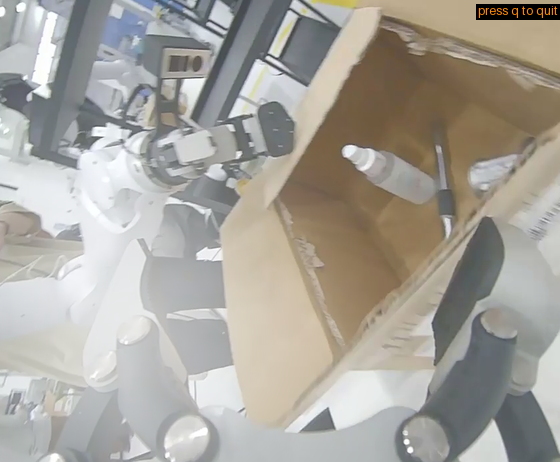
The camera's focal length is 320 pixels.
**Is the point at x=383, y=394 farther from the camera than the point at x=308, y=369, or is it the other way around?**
It would be the point at x=383, y=394.

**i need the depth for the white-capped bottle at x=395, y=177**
0.353 meters or so.

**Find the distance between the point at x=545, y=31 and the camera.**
Looks like 0.152 meters.

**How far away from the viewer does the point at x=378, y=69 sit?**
Its depth is about 0.393 meters.

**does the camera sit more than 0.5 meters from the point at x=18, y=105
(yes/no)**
Yes.

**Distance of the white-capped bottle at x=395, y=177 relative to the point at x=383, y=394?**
0.261 meters

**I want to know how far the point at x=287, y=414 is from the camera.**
0.274 meters.

